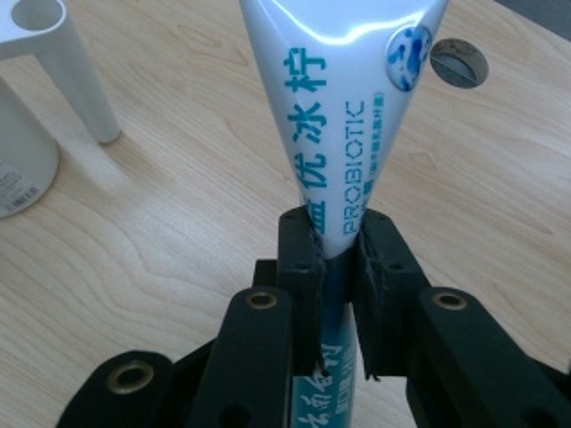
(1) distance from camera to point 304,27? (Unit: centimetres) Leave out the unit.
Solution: 6.5
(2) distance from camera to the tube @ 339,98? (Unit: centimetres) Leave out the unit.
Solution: 6.8
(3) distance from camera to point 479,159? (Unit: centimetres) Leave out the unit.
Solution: 27.6
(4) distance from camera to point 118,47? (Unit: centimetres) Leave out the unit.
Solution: 27.9
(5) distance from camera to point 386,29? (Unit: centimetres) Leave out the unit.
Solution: 6.4
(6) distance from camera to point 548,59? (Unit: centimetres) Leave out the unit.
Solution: 31.7
